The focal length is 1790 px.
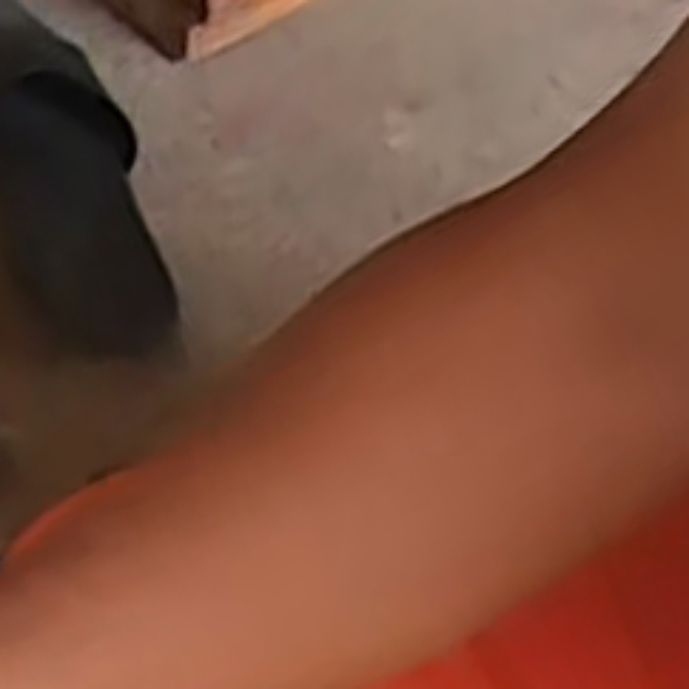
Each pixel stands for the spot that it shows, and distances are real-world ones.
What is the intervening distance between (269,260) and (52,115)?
0.14 meters

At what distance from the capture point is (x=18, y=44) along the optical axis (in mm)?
976

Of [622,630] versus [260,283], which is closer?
[622,630]

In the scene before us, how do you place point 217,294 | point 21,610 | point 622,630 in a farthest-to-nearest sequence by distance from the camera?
1. point 217,294
2. point 622,630
3. point 21,610

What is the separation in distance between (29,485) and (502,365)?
0.49m

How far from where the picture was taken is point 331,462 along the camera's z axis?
0.45m

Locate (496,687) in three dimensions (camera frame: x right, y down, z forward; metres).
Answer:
(0.045, 0.102, 0.539)

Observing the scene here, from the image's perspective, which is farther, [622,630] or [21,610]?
[622,630]

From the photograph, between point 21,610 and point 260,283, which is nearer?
point 21,610

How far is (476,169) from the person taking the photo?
1.04 m

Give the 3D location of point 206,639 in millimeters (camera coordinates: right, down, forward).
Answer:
(-36, 77, 463)

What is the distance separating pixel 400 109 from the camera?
1.06 m

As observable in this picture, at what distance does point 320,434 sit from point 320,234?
566 millimetres

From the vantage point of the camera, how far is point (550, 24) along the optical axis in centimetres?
109.8

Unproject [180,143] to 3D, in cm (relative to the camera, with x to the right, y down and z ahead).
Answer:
(-9.5, -11.6, 103.1)

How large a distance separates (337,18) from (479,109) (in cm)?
11.5

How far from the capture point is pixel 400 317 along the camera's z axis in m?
0.44

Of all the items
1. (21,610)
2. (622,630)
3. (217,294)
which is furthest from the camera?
(217,294)

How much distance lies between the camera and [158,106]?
3.419 ft

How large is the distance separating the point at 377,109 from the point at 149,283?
7.38 inches

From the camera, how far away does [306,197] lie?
1018 mm

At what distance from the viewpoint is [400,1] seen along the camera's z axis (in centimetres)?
111.6

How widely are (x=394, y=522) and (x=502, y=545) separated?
2.8cm
